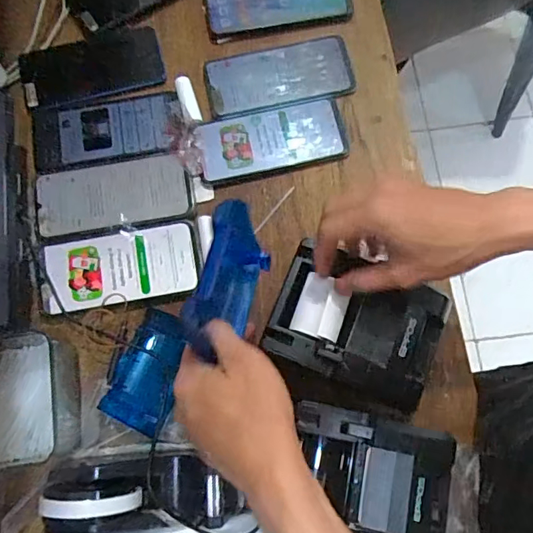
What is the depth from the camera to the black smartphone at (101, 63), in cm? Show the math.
Opposite edges: (23, 85), (160, 52)
Real span across the line of sight ≈ 16.4 cm
Apparent span = √((160 − 23)² + (85 − 52)²) = 141 px
Focal length ≈ 500 px
Distance from the camera = focal length × real span / apparent span = 500 × 16.4 / 141 = 58.2 cm
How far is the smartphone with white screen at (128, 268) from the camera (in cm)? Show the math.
Opposite edges: (41, 288), (196, 260)
Real span across the line of sight ≈ 16.5 cm
Apparent span = √((196 − 41)² + (288 − 260)²) = 158 px
Distance from the camera = focal length × real span / apparent span = 500 × 16.5 / 158 = 52.2 cm
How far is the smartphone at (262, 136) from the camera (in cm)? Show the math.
Opposite edges: (201, 158), (342, 125)
Real span across the line of sight ≈ 16.2 cm
Apparent span = √((342 − 201)² + (158 − 125)²) = 145 px
Distance from the camera = focal length × real span / apparent span = 500 × 16.2 / 145 = 55.9 cm
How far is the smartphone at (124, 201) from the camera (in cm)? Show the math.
Opposite edges: (37, 207), (187, 181)
Real span across the line of sight ≈ 16.6 cm
Apparent span = √((187 − 37)² + (207 − 181)²) = 152 px
Distance from the camera = focal length × real span / apparent span = 500 × 16.6 / 152 = 54.6 cm
